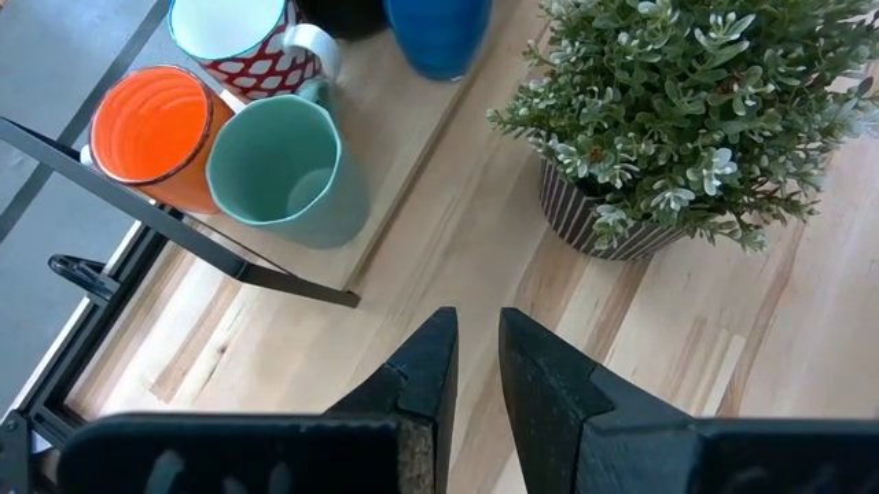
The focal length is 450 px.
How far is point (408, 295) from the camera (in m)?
0.389
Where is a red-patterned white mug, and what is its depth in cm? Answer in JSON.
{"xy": [242, 33], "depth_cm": 29.1}
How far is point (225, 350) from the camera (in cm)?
39.9
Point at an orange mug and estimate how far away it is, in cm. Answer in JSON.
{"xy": [153, 131], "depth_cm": 30.5}
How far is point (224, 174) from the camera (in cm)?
28.4
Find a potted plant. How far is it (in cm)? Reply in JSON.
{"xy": [675, 124], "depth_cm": 19.9}
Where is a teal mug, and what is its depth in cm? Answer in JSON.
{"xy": [282, 173], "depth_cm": 34.3}
